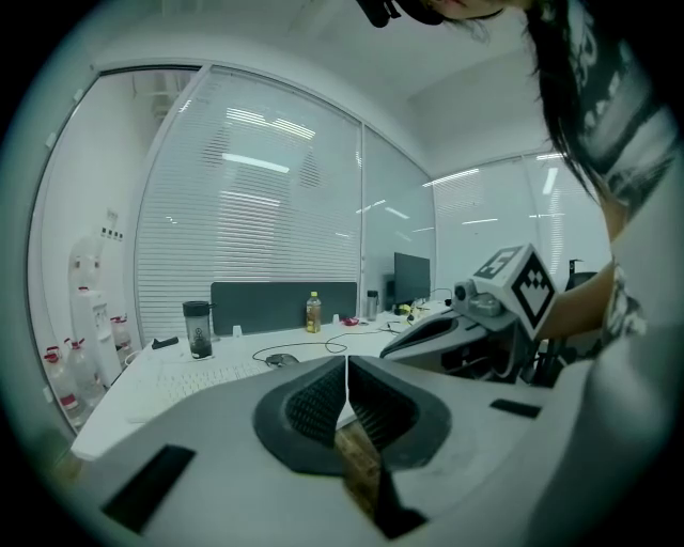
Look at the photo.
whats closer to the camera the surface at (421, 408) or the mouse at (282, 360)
Closer: the surface at (421, 408)

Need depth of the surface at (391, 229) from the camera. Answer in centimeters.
Looks like 133.3 cm.

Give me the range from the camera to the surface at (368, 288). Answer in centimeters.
Its depth is about 116.3 cm.

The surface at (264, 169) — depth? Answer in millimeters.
Depth: 722 mm.

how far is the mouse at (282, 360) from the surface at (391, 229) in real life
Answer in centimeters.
I get 125.2 cm.

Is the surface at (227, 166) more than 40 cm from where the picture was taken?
yes

